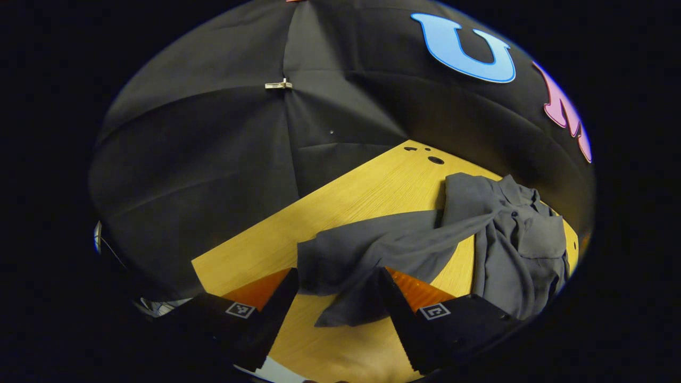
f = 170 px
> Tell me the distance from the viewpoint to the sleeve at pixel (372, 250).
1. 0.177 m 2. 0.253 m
1.
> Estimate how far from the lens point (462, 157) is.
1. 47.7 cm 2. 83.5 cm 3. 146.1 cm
1.
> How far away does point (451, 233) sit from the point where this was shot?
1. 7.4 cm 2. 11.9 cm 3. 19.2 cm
3.
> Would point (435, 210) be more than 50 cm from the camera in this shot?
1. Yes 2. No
2.
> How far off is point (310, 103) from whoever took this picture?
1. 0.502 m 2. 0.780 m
1.
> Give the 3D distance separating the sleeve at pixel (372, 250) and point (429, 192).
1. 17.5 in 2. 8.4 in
2.
